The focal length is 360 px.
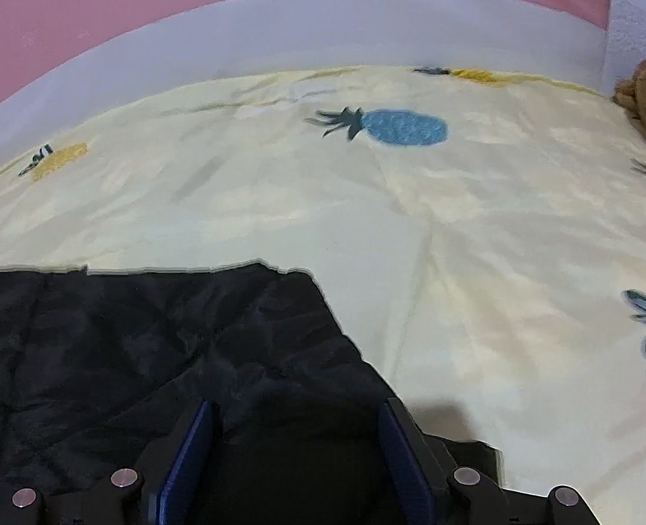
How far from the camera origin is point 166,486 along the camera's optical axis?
6.3cm

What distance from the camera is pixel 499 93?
507 millimetres

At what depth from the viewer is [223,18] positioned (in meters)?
0.477

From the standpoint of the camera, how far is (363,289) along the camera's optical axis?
0.706ft

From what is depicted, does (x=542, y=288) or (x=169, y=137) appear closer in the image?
(x=542, y=288)

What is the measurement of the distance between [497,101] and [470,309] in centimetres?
44.5

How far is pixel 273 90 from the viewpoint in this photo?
1.725 feet

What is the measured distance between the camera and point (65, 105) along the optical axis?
50.1 centimetres

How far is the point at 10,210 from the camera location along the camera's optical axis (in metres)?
0.375

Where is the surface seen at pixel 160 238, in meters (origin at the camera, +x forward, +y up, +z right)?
(0.280, 0.024, -0.135)

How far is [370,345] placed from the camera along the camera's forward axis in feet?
0.603

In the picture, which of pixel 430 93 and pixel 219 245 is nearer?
pixel 219 245

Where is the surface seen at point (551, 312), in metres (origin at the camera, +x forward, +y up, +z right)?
(0.193, -0.025, 0.145)

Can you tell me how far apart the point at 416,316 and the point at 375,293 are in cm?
2.8

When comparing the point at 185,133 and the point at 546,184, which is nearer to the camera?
the point at 546,184

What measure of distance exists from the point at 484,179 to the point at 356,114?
0.194 metres

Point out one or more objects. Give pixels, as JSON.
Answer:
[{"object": "garment", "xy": [92, 346]}]

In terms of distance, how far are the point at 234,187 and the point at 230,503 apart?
288 mm
